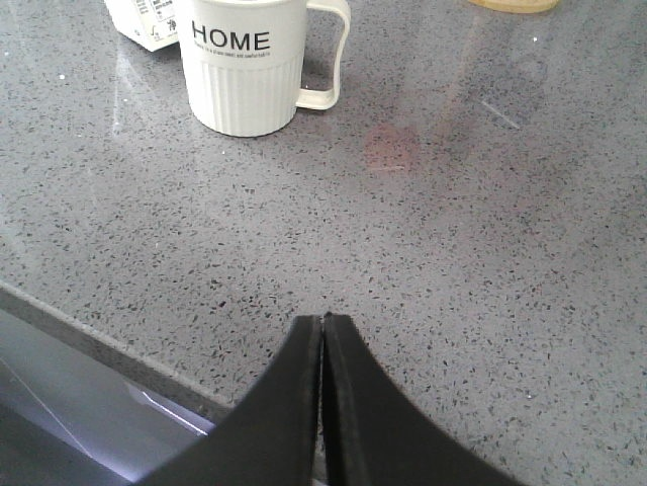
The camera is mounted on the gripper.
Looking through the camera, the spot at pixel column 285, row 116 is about 13.2 in away.
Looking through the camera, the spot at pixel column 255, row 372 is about 9.0 in away.
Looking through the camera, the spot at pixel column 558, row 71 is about 16.7 in away.
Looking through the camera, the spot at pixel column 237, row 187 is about 11.9 in away.
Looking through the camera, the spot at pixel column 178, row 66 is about 14.8 in away.
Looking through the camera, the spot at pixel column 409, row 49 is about 16.7 in away.
